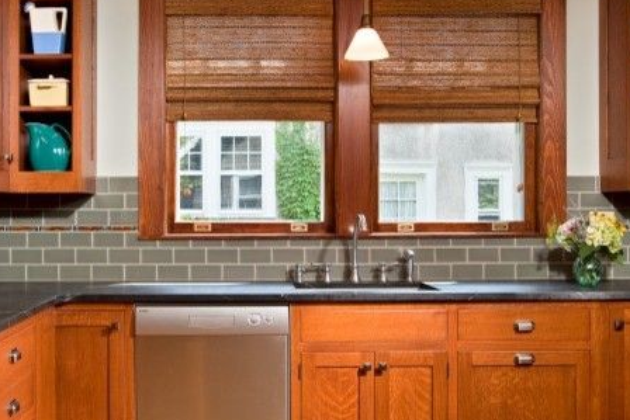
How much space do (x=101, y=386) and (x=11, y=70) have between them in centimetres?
140

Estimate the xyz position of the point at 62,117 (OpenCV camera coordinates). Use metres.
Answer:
(-1.15, -0.42, 3.63)

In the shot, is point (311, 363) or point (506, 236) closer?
point (311, 363)

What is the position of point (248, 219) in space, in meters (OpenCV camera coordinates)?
(-0.33, 0.05, 3.93)

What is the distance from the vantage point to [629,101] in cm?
369

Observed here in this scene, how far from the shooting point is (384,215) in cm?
398

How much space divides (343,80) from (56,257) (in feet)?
5.25

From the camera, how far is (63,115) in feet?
11.9

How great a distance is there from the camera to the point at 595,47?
157 inches

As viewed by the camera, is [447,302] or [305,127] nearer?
[447,302]

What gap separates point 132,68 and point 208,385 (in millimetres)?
1562

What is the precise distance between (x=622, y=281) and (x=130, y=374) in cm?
228

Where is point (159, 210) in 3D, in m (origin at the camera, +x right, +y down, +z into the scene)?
(-0.74, 0.00, 3.81)

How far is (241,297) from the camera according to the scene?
3.24m

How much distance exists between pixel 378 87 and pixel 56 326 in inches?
72.4

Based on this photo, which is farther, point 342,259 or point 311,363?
point 342,259

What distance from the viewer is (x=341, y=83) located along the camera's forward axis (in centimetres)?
385

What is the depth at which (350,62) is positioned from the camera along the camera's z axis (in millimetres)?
3849

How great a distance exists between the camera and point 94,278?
3.80 meters

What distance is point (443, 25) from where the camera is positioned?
12.9 ft

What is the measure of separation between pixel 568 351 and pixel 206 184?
1811 mm
